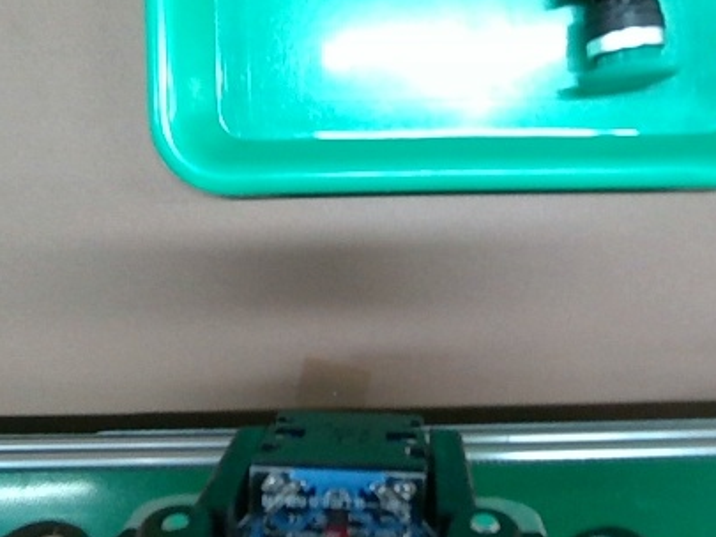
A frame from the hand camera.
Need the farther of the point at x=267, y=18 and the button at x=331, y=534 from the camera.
My answer is the point at x=267, y=18.
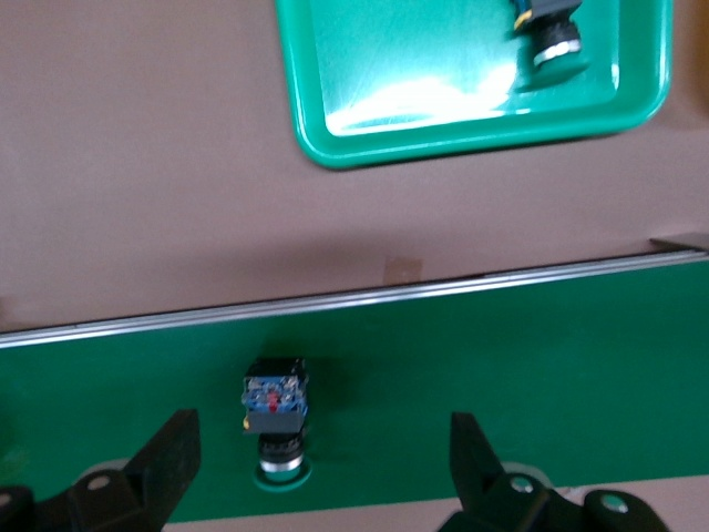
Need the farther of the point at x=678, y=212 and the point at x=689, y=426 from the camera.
My answer is the point at x=678, y=212.
